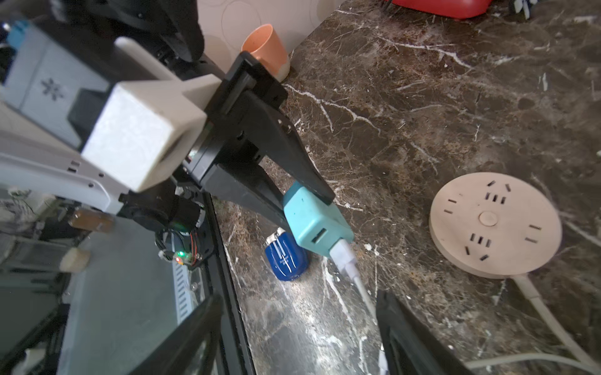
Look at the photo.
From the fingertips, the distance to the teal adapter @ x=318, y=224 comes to 4 centimetres.
